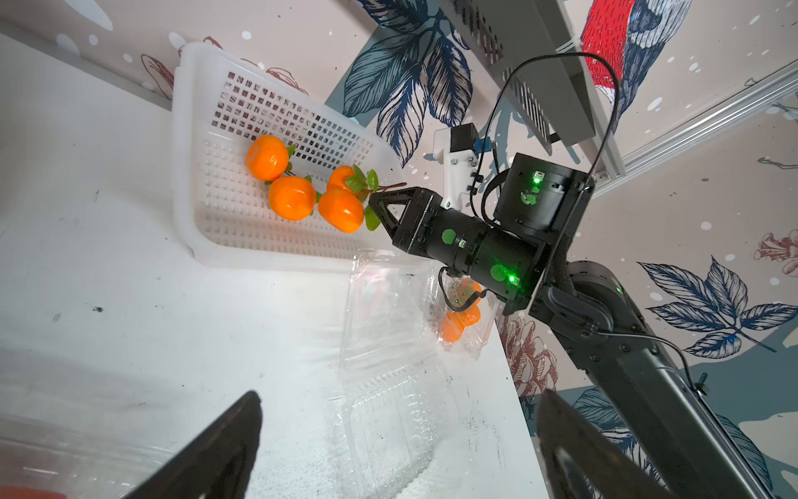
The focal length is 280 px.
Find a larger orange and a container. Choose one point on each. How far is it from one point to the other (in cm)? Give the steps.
Larger orange: pixel (267, 154), depth ≈ 38.1 cm
Container: pixel (231, 104), depth ≈ 38.2 cm
Difference across the image ≈ 8.1 cm
Depth difference = 38.2 - 38.1 = 0.1 cm
Straight-line distance = √(difference across the image² + depth difference²) = √(8.1² + 0.1²) = 8.1 cm
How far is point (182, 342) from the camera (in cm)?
28.1
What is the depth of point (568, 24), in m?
0.371
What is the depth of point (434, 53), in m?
0.432
